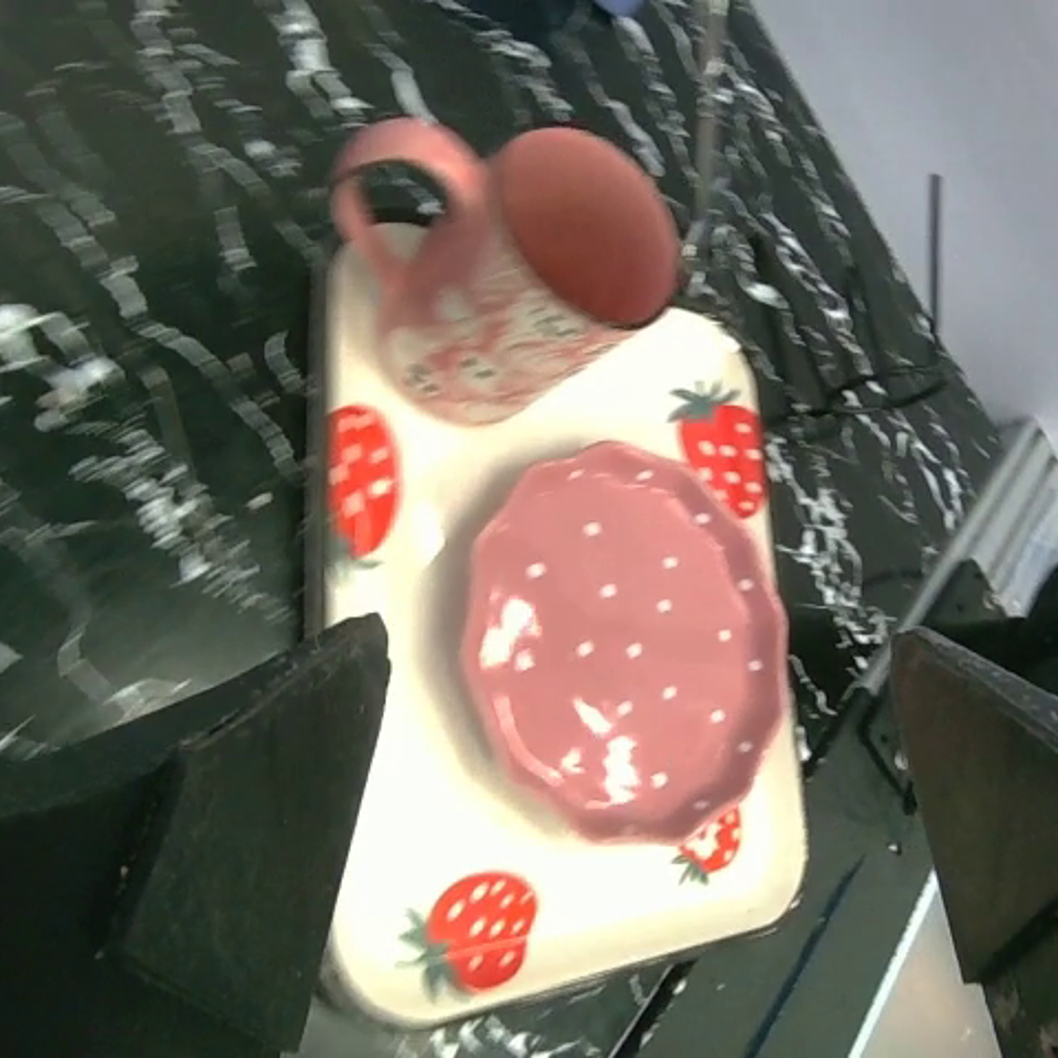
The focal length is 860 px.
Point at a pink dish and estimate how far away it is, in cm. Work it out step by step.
Location: (622, 627)
Edge pixels: (618, 839), (631, 447)
Span in pixels = √((631 - 618)² + (839 - 447)²) = 392 px
Actual span ≈ 19.1 cm
Distance from the camera = focal length · actual span / span in pixels = 860 · 19.1 / 392 = 41.9 cm
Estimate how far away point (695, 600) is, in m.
0.46
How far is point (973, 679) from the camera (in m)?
0.12
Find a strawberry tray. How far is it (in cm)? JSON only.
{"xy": [477, 904], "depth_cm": 35.9}
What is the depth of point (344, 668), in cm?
12.8
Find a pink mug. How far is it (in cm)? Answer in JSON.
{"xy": [549, 258], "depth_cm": 31.4}
